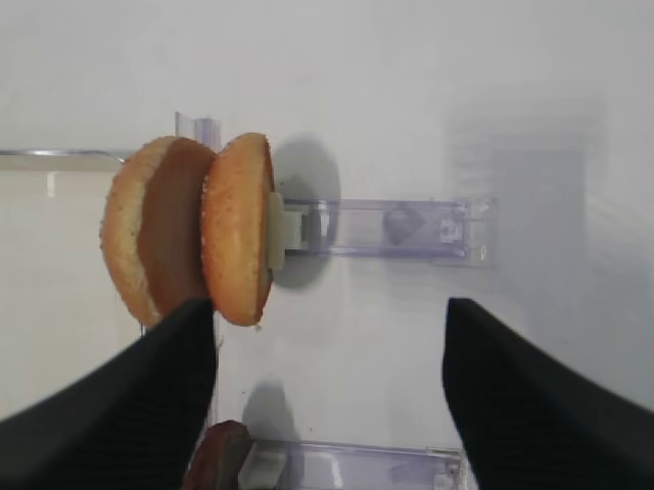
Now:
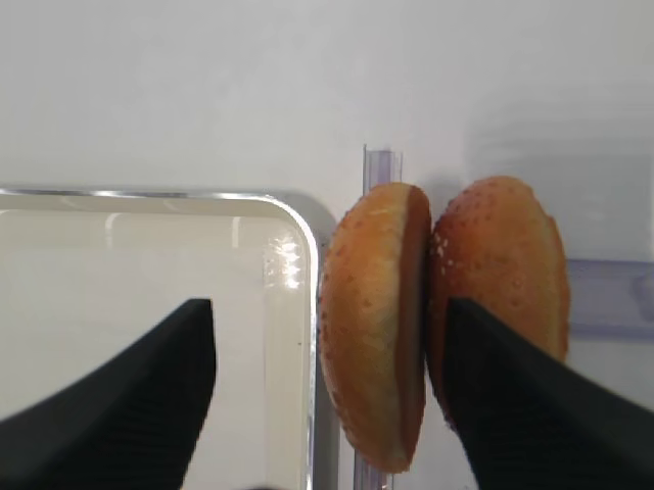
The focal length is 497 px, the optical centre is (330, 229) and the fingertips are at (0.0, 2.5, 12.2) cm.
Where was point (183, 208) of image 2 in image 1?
[31, 165]
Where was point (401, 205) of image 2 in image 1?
[163, 149]
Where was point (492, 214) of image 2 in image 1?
[227, 156]
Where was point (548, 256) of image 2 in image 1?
[253, 180]
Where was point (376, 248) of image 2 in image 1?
[134, 174]
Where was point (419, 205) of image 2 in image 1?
[192, 153]
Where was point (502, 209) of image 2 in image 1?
[234, 152]
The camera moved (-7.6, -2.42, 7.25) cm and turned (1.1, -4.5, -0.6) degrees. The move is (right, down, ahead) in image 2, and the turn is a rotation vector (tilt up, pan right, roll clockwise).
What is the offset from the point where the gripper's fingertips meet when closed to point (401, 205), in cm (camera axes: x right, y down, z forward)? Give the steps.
In image 1: (163, 149)
Lens distortion: small
With the camera's turn undone = (163, 149) rotated by (-1.1, 4.5, 0.6) degrees = (207, 159)
Shift in x = 207 - 401 = -194 px
Pixels from centre = 207 - 330 = -123 px
Depth = (focal length * move right - pixels from centre * move ahead) / shift = (497 * (-7.6) - (-123) * 7.25) / (-194) = (-3777.2 - (-891.75)) / (-194) = -2885.45 / (-194) = 14.9 cm
Right of the camera = (x - centre x) * depth / focal length = (401 - 330) * 14.9 / 497 = 2.1 cm
Down from the camera = (y - centre y) * depth / focal length = (205 - 229) * 14.9 / 497 = -0.7 cm
Offset = (right, down, depth) - fingertips = (2.1, -0.7, 14.9) - (0.0, 2.5, 12.2) = (2.1, -3.2, 2.7) cm
Between the fingers? no
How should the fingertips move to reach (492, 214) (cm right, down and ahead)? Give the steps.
In image 1: (227, 156)
Lens distortion: small
With the camera's turn undone = (227, 156) rotated by (-1.1, 4.5, 0.6) degrees = (268, 166)
Shift in x = 268 - 492 = -224 px
Pixels from centre = 268 - 330 = -62 px
Depth = (focal length * move right - pixels from centre * move ahead) / shift = (497 * (-7.6) - (-62) * 7.25) / (-224) = (-3777.2 - (-449.5)) / (-224) = -3327.7 / (-224) = 14.9 cm
Right of the camera = (x - centre x) * depth / focal length = (492 - 330) * 14.9 / 497 = 4.9 cm
Down from the camera = (y - centre y) * depth / focal length = (214 - 229) * 14.9 / 497 = -0.4 cm
Offset = (right, down, depth) - fingertips = (4.9, -0.4, 14.9) - (0.0, 2.5, 12.2) = (4.9, -2.9, 2.7) cm
Between the fingers? no
